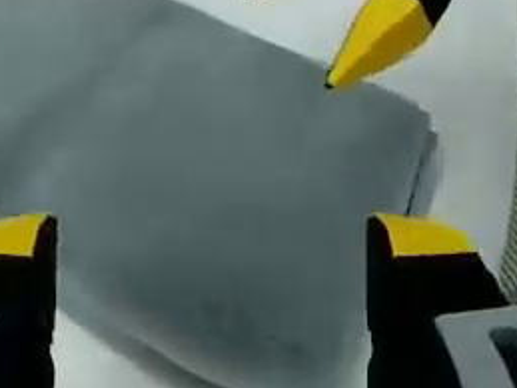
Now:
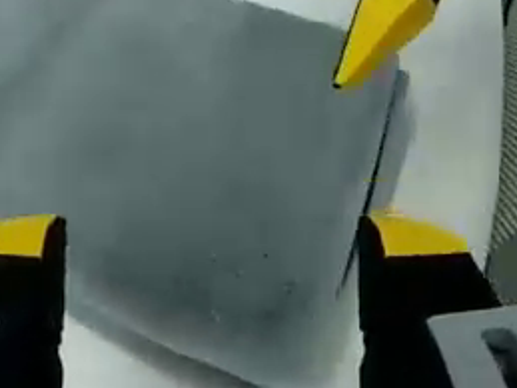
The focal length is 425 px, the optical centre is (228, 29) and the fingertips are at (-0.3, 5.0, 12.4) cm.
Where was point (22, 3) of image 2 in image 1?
[61, 18]
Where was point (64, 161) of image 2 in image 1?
[95, 179]
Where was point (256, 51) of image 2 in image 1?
[287, 87]
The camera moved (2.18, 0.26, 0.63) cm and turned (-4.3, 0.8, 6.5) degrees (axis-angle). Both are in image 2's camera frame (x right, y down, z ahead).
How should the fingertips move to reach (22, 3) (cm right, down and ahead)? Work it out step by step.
Same point in image 1: (61, 18)
Lens distortion: too large to triangulate
Depth ≈ 25.8 cm
Right of the camera ≈ -13.6 cm
Down from the camera ≈ -1.8 cm
Offset = (right, down, depth) - fingertips = (-13.6, -1.8, 25.8) - (-0.3, 5.0, 12.4) = (-13.3, -6.8, 13.4) cm
Between the fingers? no
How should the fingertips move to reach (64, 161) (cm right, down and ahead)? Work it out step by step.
Same point in image 1: (95, 179)
Lens distortion: too large to triangulate
Depth ≈ 18.0 cm
Right of the camera ≈ -7.6 cm
Down from the camera ≈ 6.1 cm
Offset = (right, down, depth) - fingertips = (-7.6, 6.1, 18.0) - (-0.3, 5.0, 12.4) = (-7.3, 1.1, 5.6) cm
Between the fingers? no
